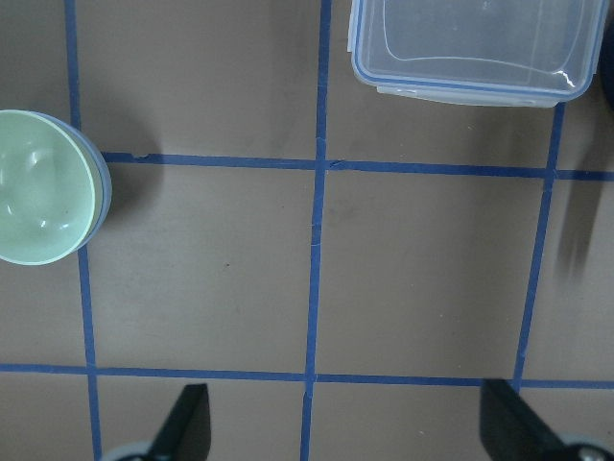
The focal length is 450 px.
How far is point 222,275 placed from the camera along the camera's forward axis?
1.576ft

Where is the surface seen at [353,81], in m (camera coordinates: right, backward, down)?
(0.044, -0.439, -0.147)

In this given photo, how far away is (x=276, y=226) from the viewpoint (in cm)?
46.9

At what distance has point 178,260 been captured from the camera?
477 millimetres

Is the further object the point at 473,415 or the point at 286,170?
the point at 473,415

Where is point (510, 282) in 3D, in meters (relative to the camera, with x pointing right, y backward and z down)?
(0.219, -0.483, 0.057)

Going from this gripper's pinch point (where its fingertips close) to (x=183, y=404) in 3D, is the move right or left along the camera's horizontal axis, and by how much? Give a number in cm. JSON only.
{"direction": "left", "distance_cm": 4.8}

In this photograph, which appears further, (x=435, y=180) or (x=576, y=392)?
(x=576, y=392)

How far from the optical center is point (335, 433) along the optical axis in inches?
20.56

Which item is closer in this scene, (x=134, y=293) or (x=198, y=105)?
(x=198, y=105)

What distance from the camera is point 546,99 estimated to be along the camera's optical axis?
37.2cm

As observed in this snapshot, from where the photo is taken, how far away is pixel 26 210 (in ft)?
1.482

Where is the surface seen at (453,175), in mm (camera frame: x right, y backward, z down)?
(148, -458, -57)

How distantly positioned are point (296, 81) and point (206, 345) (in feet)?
0.980

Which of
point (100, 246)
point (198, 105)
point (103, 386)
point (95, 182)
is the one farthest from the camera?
point (103, 386)

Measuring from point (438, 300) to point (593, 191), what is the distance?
0.640ft

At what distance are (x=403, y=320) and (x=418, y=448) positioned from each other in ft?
0.540

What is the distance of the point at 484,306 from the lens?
0.489 metres

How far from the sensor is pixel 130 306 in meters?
0.488

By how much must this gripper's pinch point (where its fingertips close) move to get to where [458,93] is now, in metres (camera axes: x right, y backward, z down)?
(0.113, -0.213, -0.172)

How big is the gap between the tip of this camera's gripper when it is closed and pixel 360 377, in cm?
36.6

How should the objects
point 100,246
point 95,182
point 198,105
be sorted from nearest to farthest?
point 95,182, point 198,105, point 100,246

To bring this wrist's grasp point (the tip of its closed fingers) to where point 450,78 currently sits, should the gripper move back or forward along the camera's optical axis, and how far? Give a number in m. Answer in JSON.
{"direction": "forward", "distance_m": 0.205}

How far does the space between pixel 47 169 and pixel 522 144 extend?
1.576 feet

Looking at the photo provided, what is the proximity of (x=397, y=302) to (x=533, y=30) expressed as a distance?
0.932 ft

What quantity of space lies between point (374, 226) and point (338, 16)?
208 mm

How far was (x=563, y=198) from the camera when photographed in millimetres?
465
